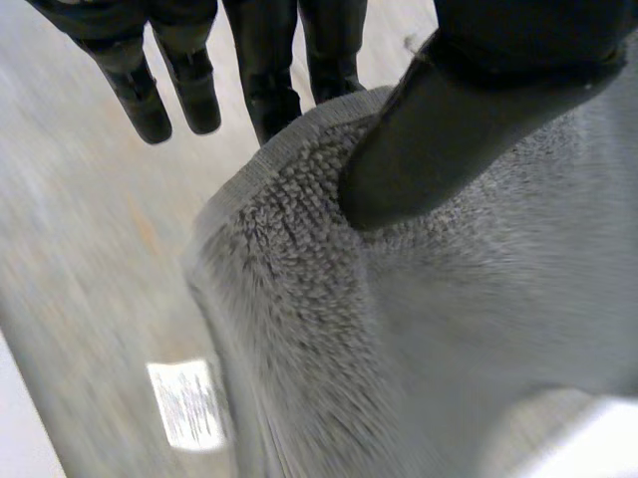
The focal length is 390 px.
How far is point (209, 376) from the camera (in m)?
0.544
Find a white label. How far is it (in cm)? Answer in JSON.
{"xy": [188, 404], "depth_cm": 53.1}
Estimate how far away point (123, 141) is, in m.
0.602
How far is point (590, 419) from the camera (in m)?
0.563
